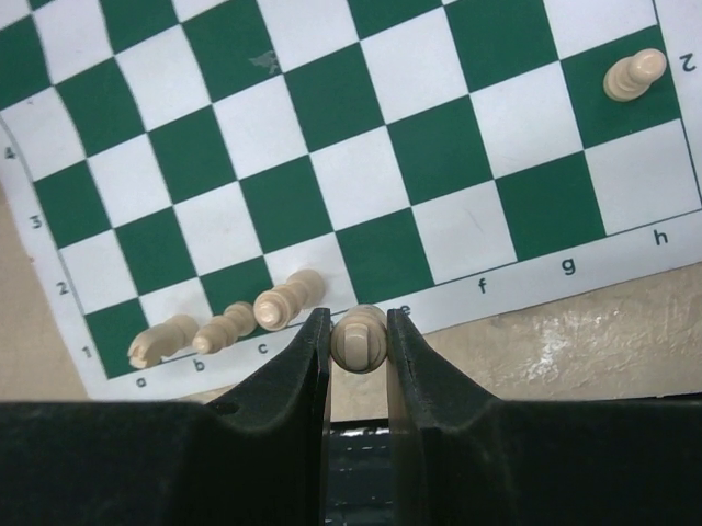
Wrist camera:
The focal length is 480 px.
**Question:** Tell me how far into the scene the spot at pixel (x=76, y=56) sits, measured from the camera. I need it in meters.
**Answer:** That's 0.234 m.

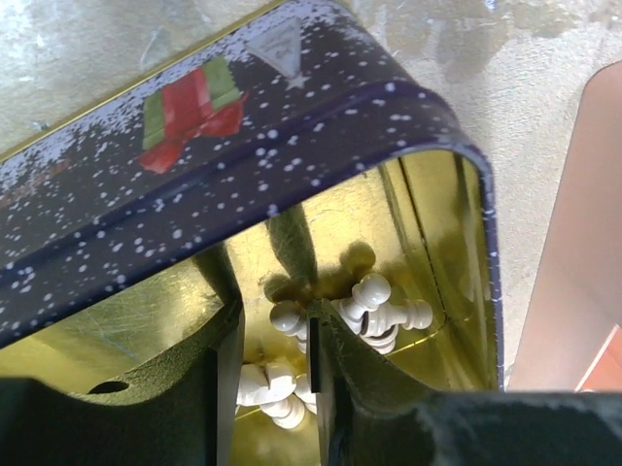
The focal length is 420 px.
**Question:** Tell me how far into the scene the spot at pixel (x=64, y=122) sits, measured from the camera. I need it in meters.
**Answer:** That's 0.091 m.

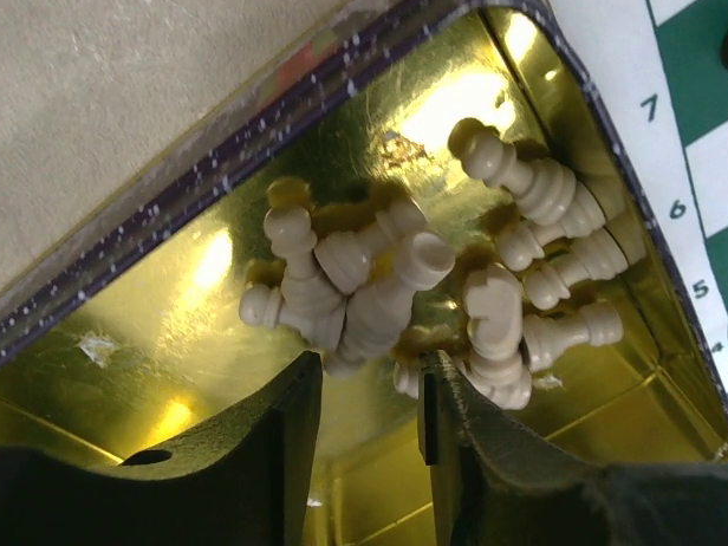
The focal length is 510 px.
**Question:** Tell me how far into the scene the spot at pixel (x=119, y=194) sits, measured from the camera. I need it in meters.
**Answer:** That's 0.129 m.

